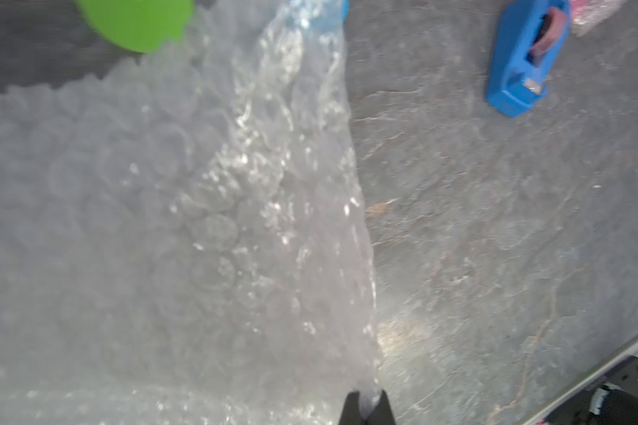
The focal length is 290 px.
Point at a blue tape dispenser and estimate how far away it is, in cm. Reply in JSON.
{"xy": [534, 26], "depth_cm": 30.8}
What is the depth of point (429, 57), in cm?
31.7
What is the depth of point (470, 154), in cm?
33.9
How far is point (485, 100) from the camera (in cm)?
34.4
